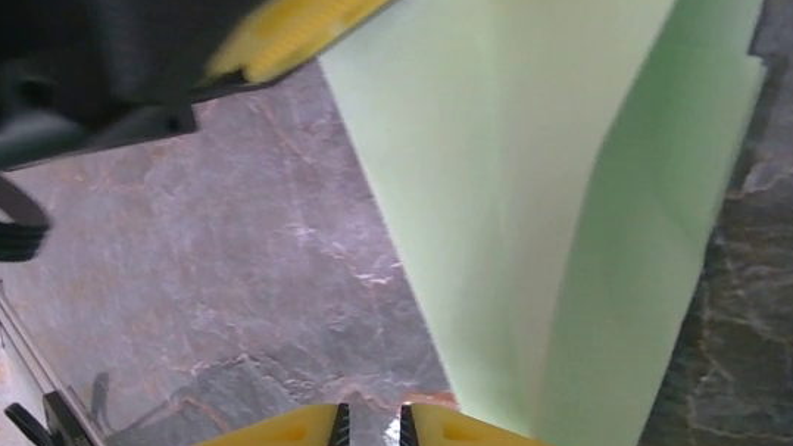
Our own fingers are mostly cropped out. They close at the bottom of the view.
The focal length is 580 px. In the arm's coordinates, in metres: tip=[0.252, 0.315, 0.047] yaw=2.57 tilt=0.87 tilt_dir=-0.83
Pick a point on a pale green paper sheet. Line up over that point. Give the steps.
Pale green paper sheet: pixel (483, 90)
Where the gripper would land: (488, 367)
Error right in the picture ≈ -0.004 m
Error up in the picture ≈ 0.052 m
Picture right, in the arm's axes = (cos(yaw), sin(yaw)) = (cos(2.57), sin(2.57)) = (-0.841, 0.541)
Picture up, in the arm's axes = (-sin(yaw), cos(yaw)) = (-0.541, -0.841)
Move = error right * picture right + error up * picture up = -0.004 * (-0.841, 0.541) + 0.052 * (-0.541, -0.841) = (-0.025, -0.046) m
Goal = tip + move = (0.252, 0.315) + (-0.025, -0.046) = (0.227, 0.269) m
Length of the move = sqrt((-0.025)^2 + (-0.046)^2) = 0.052 m
Already lined up (within 0.02 m)? 0.052 >= 0.02, so no
